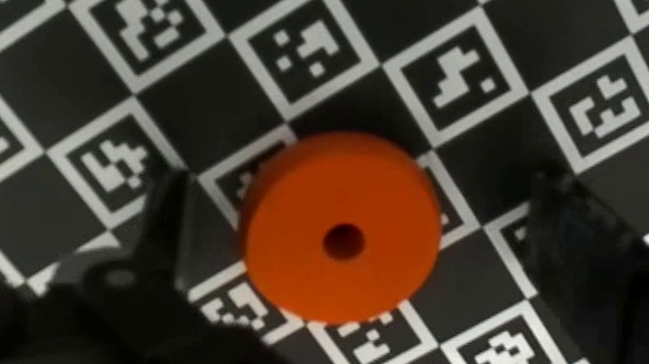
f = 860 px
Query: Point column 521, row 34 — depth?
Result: 157 mm.
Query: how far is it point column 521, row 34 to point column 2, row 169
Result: 96 mm.
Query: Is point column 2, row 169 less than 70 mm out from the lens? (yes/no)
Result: No.
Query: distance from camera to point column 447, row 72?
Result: 158 mm.
